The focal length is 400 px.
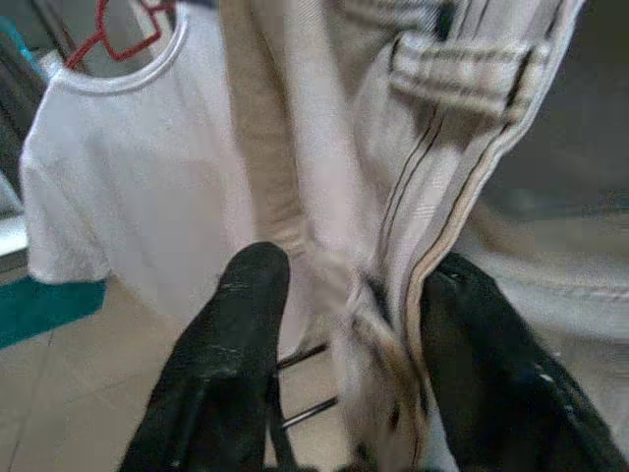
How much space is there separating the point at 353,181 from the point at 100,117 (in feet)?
1.408

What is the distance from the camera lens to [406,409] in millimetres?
88

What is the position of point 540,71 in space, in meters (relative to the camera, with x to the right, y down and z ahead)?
(0.036, -0.027, 0.064)

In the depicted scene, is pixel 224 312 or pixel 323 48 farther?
pixel 323 48

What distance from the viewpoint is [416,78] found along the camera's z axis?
0.279ft

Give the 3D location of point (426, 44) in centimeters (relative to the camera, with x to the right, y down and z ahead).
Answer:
(2.3, -4.0, 8.1)

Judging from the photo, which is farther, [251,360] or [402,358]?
[402,358]

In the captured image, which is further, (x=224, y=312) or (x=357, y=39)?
(x=357, y=39)

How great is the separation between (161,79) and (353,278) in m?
0.436

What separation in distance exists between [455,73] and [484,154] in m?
0.016

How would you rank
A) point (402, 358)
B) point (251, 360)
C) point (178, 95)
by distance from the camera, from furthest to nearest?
point (178, 95) → point (402, 358) → point (251, 360)

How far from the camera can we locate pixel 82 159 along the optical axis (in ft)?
1.461

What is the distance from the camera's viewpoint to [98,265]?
504 mm

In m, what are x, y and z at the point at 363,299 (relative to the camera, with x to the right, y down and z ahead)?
(0.012, 0.015, 0.098)

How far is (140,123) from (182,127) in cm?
4.6

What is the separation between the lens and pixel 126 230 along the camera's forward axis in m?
0.501

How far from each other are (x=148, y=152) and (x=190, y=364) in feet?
1.516

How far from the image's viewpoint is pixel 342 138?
11.4cm

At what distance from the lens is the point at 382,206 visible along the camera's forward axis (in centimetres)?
10.1

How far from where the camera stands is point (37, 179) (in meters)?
0.423

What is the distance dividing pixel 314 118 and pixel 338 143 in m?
0.011

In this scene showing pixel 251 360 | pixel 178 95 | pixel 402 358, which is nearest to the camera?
pixel 251 360

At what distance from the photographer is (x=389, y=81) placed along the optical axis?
94mm
